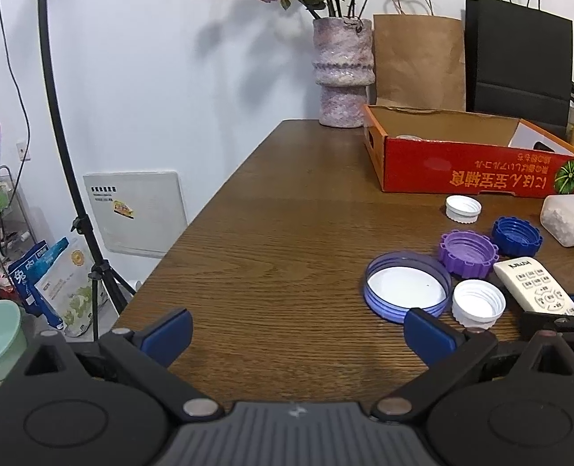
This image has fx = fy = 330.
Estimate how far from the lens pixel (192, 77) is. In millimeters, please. 780 millimeters
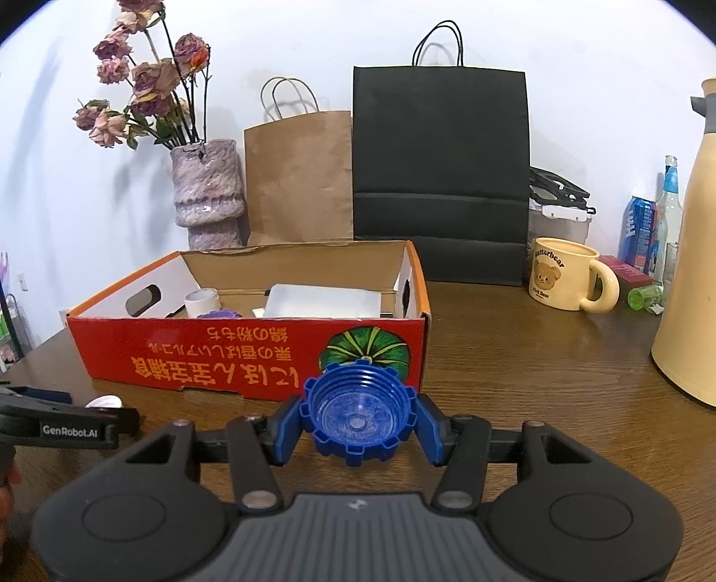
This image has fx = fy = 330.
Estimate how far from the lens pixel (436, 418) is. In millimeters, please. 109 millimeters
